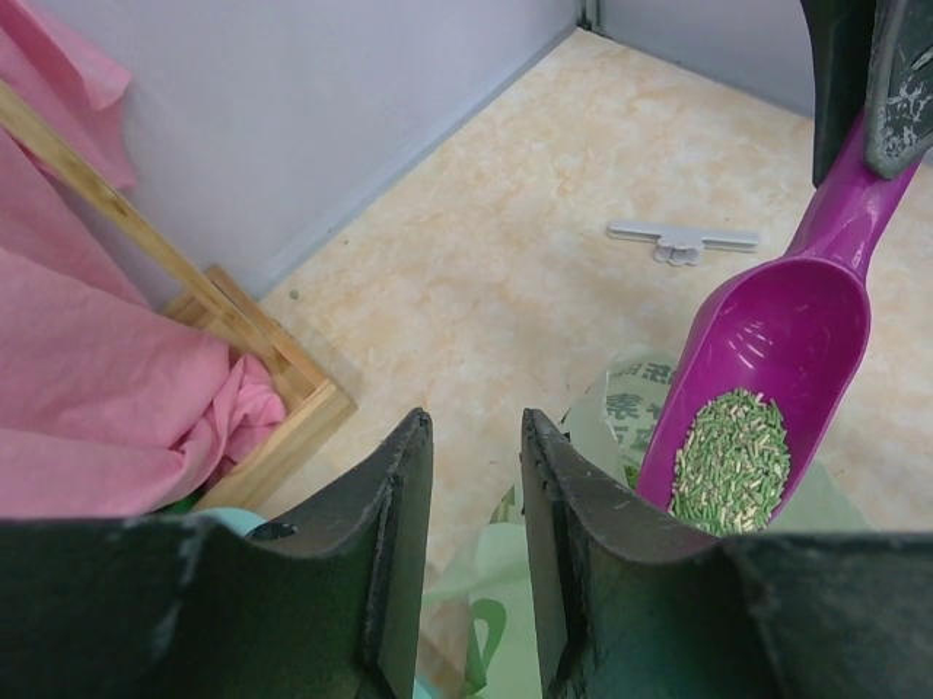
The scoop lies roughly 13.9 cm from the fingertips.
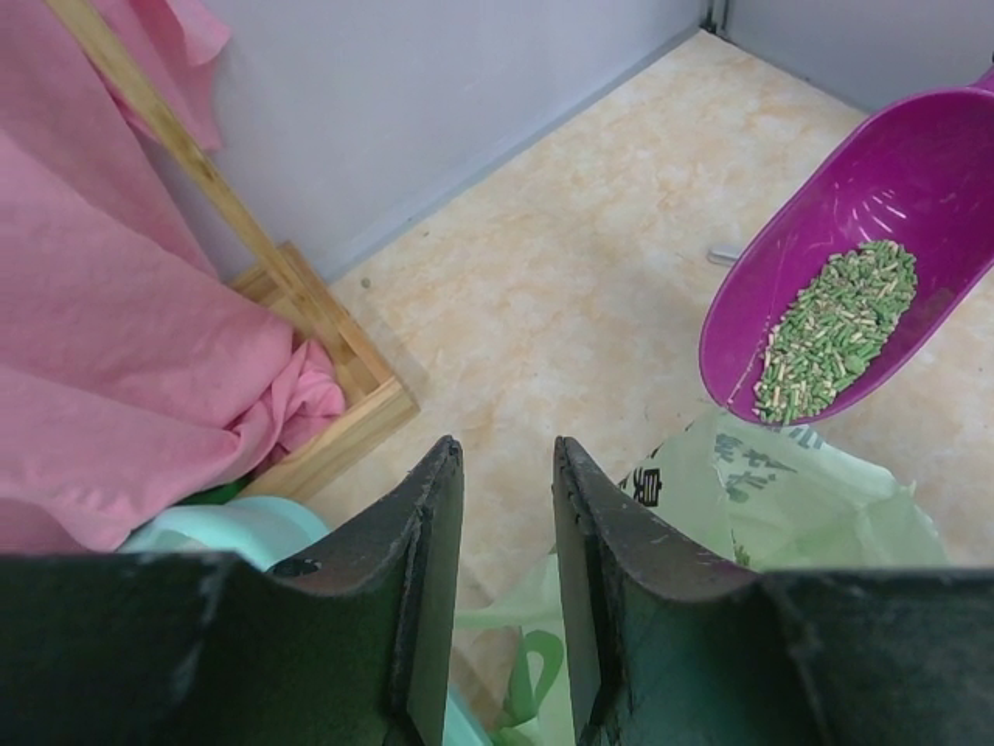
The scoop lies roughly 16.0 cm from the fingertips.
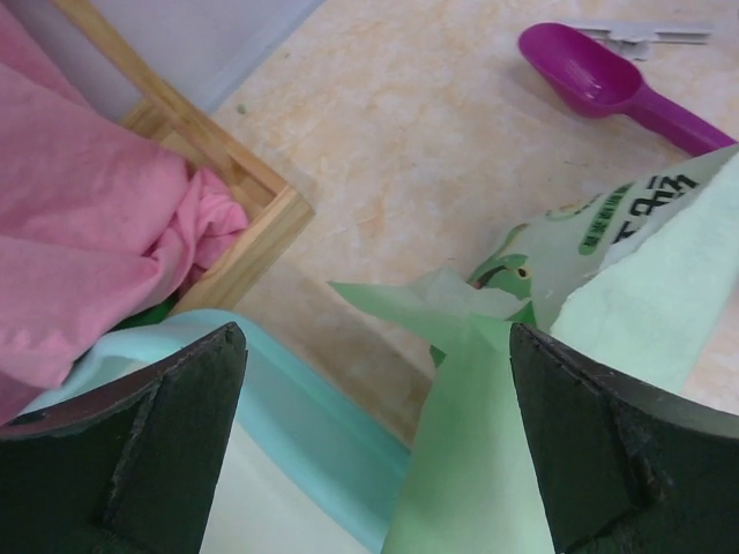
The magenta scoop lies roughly 41.0 cm from the fingertips.
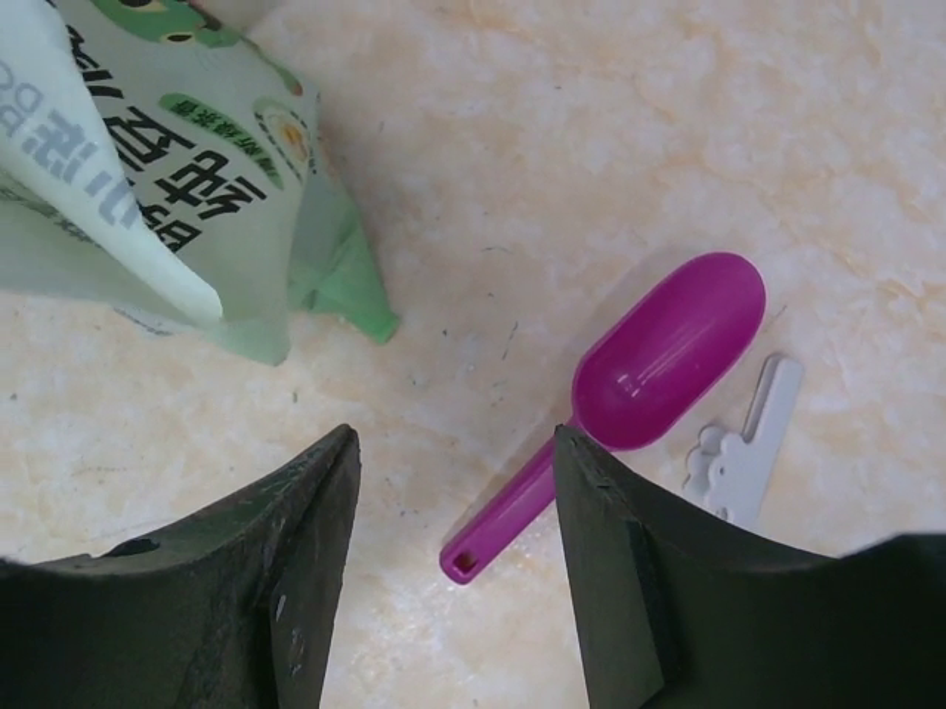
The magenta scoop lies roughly 19.7 cm from the fingertips.
